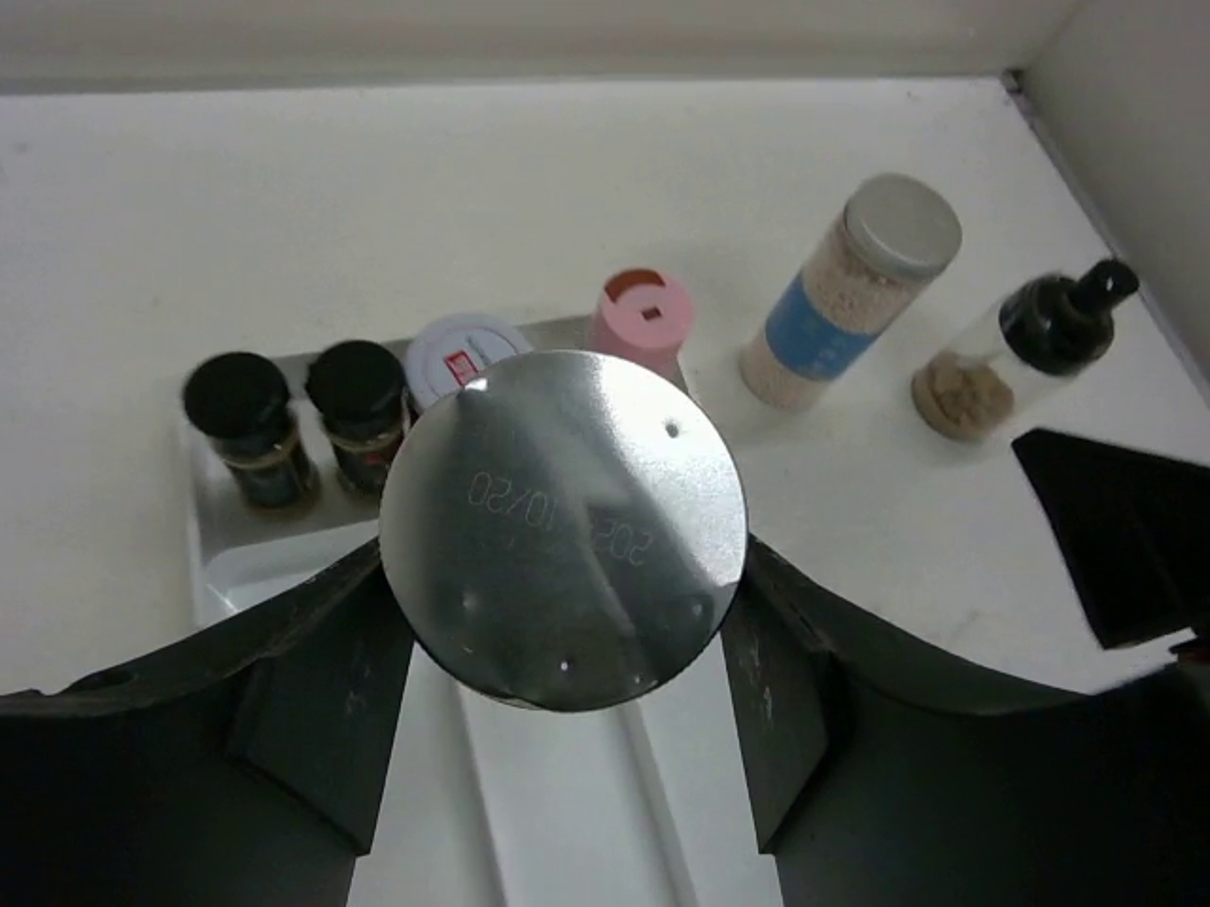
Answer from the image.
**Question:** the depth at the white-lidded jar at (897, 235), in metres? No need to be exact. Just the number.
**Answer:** 0.35

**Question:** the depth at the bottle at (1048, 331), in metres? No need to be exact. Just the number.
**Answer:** 0.41

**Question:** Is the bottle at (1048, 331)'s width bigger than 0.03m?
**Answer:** yes

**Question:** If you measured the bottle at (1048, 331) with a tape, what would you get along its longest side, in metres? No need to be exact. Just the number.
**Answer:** 0.14

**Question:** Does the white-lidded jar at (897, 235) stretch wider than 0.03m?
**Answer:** yes

